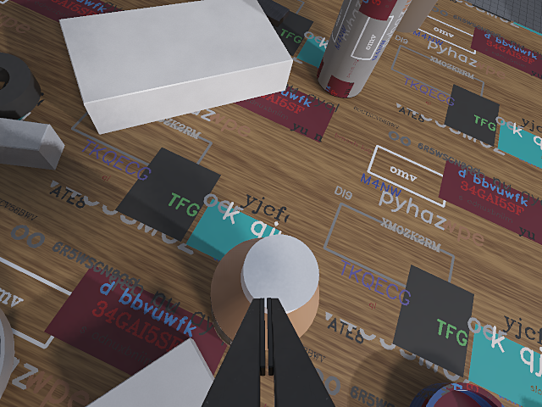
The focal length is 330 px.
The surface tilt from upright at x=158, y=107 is 0°.
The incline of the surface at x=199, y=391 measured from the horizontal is 0°.
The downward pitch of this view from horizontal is 64°.
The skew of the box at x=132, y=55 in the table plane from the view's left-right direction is 24°.
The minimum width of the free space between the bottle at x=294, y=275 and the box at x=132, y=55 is 6.5 inches.
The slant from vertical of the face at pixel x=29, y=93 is 1°.
